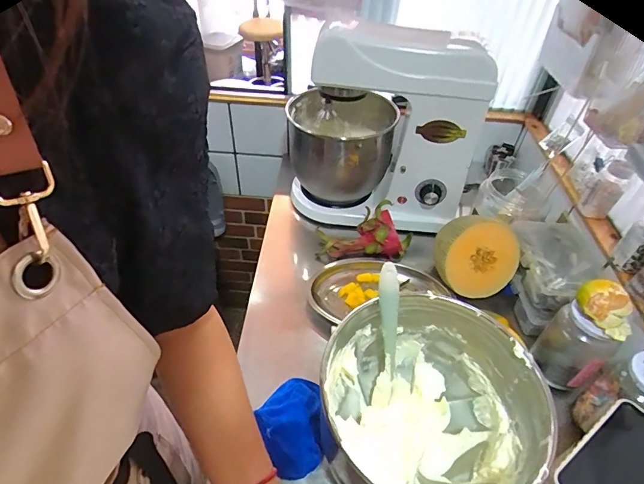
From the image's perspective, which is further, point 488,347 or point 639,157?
point 639,157

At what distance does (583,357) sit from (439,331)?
254mm

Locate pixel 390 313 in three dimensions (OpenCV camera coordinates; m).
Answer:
(0.081, 0.085, 0.475)

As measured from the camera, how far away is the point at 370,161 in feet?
2.729

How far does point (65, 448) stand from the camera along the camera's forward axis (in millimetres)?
214

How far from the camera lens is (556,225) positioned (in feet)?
2.491

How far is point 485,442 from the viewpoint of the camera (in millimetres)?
517

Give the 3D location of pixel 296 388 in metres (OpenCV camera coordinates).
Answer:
(-0.038, 0.216, 0.588)

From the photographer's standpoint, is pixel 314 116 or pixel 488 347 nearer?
pixel 488 347

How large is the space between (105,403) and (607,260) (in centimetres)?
75.1

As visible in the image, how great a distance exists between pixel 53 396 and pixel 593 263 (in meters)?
0.780

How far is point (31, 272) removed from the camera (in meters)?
0.183

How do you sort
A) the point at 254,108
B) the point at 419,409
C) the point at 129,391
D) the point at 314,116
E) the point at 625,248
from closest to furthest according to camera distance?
the point at 129,391 < the point at 419,409 < the point at 625,248 < the point at 314,116 < the point at 254,108

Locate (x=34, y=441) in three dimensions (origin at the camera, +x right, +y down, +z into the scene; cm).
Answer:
(-14.3, 9.9, 19.8)

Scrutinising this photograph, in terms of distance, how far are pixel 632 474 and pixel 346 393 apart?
50.6 cm

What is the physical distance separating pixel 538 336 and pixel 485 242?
0.184 meters

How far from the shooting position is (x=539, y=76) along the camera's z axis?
0.771m

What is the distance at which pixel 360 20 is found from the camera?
2.782ft

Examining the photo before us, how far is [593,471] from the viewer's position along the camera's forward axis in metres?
0.691

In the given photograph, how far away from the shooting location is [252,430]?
1.311ft

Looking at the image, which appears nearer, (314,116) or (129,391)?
(129,391)

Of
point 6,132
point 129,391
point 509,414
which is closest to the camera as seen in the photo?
point 6,132

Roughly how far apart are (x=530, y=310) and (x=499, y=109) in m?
0.560
